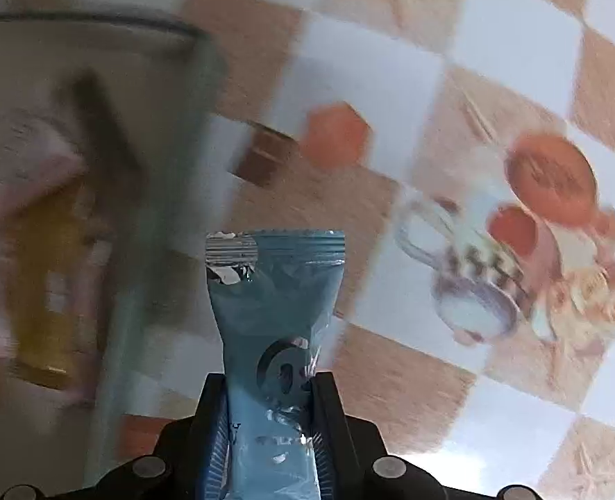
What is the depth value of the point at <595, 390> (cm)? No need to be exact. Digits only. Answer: 19
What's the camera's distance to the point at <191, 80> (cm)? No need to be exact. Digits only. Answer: 20
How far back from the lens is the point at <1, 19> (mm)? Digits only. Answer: 178
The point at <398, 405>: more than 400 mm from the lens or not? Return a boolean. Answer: False
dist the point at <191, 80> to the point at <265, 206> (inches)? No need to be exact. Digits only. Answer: 3
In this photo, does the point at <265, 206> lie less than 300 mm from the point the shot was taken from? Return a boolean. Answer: True
